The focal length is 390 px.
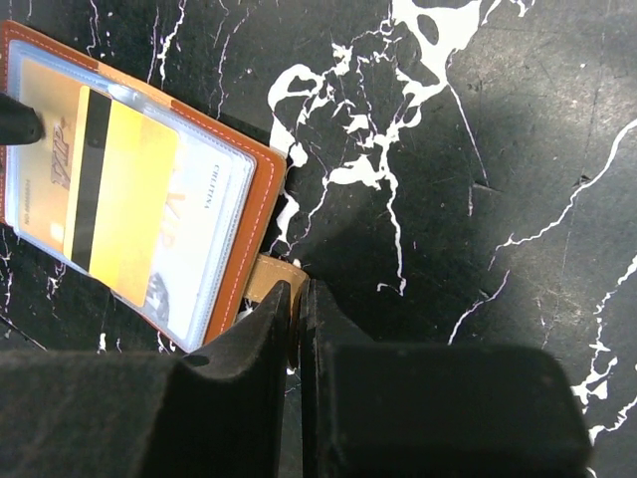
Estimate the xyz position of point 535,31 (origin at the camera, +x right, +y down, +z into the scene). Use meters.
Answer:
(0.061, -0.060, 0.109)

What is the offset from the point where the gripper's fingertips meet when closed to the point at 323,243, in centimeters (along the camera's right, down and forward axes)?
(1.0, -1.6, 0.2)

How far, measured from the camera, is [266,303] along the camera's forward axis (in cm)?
11.4

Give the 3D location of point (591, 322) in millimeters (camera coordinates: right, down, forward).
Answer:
(87, 25, 124)

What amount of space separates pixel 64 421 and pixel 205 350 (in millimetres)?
51

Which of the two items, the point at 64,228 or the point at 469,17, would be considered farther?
the point at 64,228

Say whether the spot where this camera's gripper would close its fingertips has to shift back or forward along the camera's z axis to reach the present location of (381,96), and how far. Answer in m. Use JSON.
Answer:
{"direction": "back", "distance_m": 0.020}

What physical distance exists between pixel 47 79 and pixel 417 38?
15.6 centimetres

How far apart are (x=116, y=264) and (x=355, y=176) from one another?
4.64 inches

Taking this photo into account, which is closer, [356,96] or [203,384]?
[203,384]

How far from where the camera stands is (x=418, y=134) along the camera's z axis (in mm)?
128

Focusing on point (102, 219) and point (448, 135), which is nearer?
point (448, 135)

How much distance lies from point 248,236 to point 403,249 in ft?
0.188

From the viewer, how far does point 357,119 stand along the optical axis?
0.441 ft

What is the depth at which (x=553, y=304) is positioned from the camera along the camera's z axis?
0.127 meters

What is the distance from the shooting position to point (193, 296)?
0.531 ft

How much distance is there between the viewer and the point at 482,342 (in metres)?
0.139

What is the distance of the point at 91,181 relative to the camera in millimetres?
173

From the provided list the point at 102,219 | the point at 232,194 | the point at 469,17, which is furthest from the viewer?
the point at 102,219

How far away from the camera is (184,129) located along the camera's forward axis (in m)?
0.146

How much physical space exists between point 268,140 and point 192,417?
12.3 cm

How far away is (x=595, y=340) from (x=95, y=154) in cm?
20.3

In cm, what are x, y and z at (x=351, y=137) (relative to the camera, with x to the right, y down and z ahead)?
(1.1, -3.7, 13.7)

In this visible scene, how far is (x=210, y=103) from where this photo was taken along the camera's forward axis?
15.4cm

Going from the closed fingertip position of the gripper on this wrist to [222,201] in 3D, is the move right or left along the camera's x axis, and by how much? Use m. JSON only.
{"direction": "left", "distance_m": 0.028}

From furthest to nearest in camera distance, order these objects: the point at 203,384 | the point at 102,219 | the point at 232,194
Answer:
the point at 102,219 > the point at 232,194 > the point at 203,384

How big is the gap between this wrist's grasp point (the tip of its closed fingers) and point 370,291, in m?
0.028
